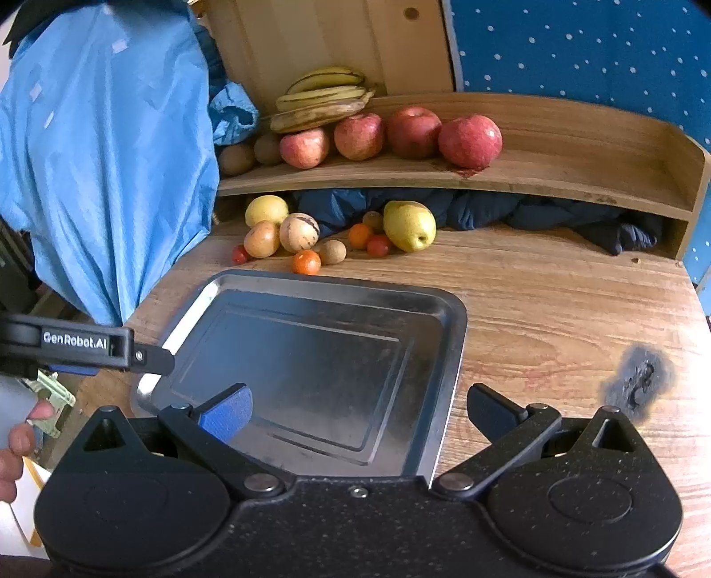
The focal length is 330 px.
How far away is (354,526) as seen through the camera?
4.5 centimetres

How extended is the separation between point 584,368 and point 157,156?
0.581 meters

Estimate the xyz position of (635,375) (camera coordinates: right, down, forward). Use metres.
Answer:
(0.224, 0.057, 0.195)

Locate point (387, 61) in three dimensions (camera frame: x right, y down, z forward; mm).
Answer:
(35, -316, 342)

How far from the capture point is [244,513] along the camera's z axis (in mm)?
46

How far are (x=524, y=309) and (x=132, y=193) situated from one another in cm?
51.3

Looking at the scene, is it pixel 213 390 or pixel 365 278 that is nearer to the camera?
pixel 213 390

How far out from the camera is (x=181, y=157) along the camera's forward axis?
1.327ft

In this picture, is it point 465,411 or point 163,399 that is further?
point 163,399

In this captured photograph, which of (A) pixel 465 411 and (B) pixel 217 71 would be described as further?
(B) pixel 217 71

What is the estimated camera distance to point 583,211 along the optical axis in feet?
0.969

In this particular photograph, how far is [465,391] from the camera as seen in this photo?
0.233 meters

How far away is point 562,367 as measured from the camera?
0.223 metres

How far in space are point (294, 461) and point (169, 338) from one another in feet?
0.683

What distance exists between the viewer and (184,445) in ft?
0.215

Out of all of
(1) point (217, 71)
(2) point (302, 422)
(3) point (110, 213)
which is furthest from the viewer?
(1) point (217, 71)

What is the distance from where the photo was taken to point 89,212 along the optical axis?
0.331 meters

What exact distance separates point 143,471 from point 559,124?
1.516ft

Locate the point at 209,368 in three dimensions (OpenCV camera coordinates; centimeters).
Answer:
(-15.0, 6.3, 30.2)

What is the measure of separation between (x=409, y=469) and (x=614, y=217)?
33.2cm

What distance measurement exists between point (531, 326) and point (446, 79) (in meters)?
0.314

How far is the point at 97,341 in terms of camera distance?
14.2 cm

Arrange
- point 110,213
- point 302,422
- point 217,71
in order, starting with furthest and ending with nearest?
point 217,71 → point 110,213 → point 302,422
